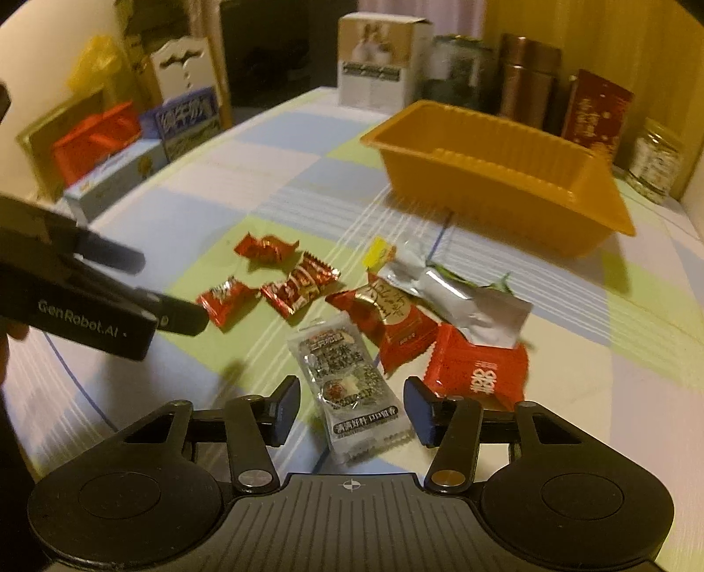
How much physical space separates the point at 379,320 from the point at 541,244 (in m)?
0.201

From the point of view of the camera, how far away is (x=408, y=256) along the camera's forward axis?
0.768 feet

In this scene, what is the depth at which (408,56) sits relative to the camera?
0.411 metres

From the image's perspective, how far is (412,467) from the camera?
15.7cm

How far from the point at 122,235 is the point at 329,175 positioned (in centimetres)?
24.3

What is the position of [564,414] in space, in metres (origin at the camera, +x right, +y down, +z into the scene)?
(0.136, 0.071, 0.171)

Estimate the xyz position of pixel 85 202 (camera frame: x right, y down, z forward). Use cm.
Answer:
(-59.4, -22.5, 52.3)

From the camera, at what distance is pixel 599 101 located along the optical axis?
336 millimetres

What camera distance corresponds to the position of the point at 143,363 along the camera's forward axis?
194 millimetres

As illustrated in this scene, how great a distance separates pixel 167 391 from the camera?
0.182 metres

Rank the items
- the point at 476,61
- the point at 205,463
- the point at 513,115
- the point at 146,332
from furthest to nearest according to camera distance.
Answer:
the point at 513,115 → the point at 476,61 → the point at 205,463 → the point at 146,332

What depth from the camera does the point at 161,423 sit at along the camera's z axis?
0.074 meters

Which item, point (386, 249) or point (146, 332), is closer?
point (146, 332)

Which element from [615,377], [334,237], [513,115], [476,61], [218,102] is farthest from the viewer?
[218,102]

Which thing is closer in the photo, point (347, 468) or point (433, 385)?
point (347, 468)

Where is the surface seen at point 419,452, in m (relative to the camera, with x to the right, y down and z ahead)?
(0.036, 0.080, 0.163)

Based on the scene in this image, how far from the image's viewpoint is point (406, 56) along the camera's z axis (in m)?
0.413

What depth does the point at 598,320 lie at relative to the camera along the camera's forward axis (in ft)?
0.718

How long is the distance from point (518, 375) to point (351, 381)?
3.83 inches

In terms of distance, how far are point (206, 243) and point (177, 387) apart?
14.4 centimetres

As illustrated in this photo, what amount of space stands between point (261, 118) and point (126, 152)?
1.486 ft

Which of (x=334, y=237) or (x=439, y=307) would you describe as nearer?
(x=439, y=307)

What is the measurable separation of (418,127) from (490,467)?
0.386 meters
